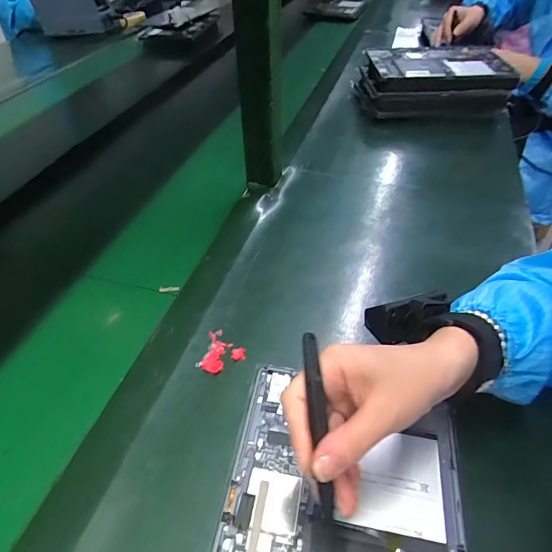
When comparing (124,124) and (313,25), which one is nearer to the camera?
(124,124)

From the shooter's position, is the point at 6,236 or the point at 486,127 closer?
the point at 6,236

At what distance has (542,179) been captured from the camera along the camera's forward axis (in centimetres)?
101.7

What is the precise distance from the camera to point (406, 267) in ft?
1.636

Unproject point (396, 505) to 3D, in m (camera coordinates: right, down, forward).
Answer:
(0.088, 0.166, 0.307)

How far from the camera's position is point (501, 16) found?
1.057 meters

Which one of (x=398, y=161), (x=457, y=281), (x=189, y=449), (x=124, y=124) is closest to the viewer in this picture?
(x=189, y=449)

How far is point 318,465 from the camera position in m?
0.223

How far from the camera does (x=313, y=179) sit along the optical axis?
64.5 cm

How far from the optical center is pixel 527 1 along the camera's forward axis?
104.6 cm

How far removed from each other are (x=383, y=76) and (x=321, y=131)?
6.34 inches

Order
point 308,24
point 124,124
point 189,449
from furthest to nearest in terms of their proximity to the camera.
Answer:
point 308,24 → point 124,124 → point 189,449

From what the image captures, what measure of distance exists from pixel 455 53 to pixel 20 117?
123.9 cm

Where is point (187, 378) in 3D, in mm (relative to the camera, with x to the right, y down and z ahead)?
(-82, 95, 391)

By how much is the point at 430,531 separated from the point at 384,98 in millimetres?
699

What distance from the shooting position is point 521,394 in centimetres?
32.2

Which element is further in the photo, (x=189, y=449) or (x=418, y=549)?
(x=189, y=449)

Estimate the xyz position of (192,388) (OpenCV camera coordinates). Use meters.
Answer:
(-0.075, 0.102, 0.383)

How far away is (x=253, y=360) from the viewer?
1.329ft

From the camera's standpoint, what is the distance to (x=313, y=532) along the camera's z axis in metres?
0.293

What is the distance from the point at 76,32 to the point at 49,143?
1.183ft

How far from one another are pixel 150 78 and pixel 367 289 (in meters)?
1.106

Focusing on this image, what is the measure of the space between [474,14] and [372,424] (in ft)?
3.637
